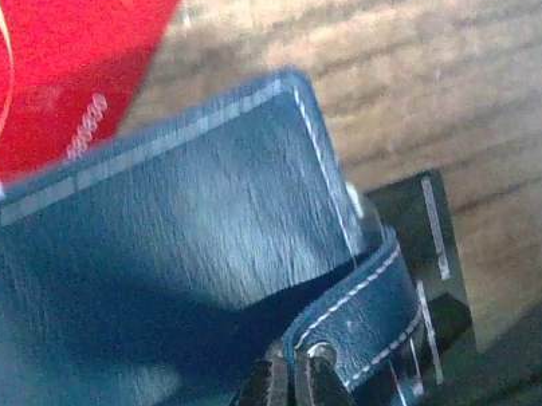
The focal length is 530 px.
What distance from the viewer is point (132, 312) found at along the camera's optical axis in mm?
89

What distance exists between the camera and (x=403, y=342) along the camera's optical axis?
0.112m

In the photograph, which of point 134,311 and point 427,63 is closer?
point 134,311

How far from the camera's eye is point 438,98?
0.131 m

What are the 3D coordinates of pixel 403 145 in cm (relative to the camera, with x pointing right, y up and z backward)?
(3.3, 1.4, -12.9)

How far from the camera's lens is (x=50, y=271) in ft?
0.277

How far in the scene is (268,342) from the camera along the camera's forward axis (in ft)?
0.318

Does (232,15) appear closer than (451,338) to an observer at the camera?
Yes

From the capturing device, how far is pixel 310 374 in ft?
0.273

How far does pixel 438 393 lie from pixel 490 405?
1.1 cm

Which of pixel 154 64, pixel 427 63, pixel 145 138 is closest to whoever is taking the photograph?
pixel 145 138

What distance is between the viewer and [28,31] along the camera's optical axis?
0.325ft

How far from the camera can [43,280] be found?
3.32 inches

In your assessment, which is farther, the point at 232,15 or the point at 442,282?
the point at 442,282

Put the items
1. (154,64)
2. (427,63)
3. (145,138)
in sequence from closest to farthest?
(145,138)
(154,64)
(427,63)

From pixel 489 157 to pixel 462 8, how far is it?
39 millimetres

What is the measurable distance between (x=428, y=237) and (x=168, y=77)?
0.075 metres

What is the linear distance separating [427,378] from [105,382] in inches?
3.38

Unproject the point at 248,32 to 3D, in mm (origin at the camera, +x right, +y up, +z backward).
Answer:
(-5, 37, -113)

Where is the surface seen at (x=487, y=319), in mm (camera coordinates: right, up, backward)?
(60, -32, -144)

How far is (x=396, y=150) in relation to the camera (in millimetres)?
128

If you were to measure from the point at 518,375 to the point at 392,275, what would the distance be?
29 millimetres

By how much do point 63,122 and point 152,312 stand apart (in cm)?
4.2
